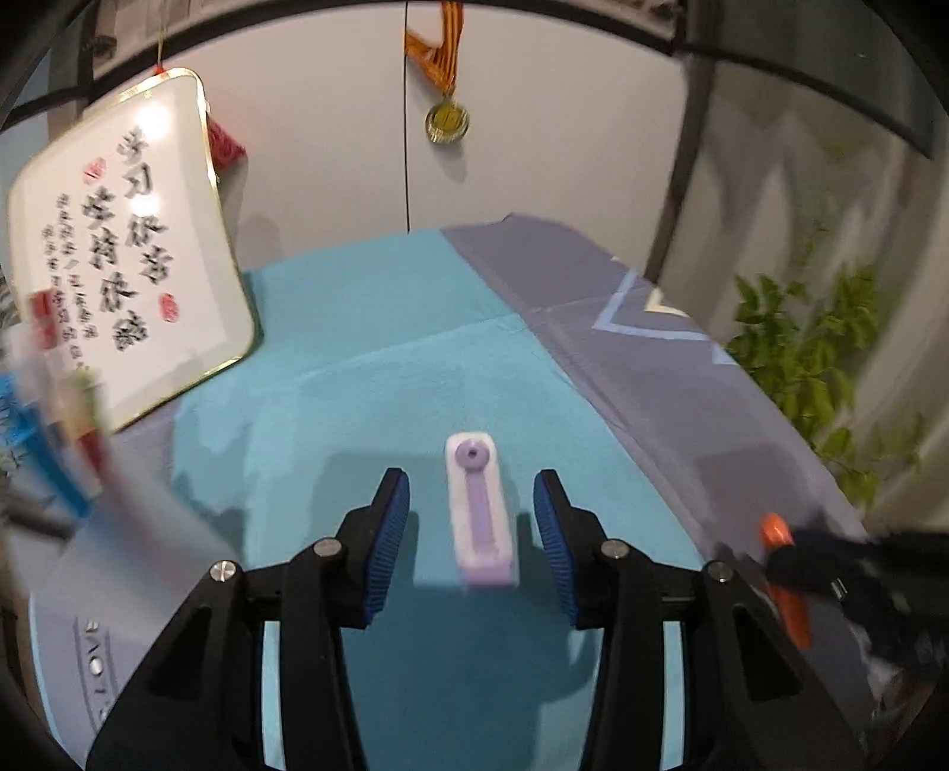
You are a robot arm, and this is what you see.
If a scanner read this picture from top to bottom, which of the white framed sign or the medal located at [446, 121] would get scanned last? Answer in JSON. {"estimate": "the white framed sign"}
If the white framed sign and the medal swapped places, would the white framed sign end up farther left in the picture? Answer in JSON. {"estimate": "no"}
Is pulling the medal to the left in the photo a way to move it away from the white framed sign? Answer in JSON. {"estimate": "no"}
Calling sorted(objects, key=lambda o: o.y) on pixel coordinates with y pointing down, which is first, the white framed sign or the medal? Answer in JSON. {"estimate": "the medal"}
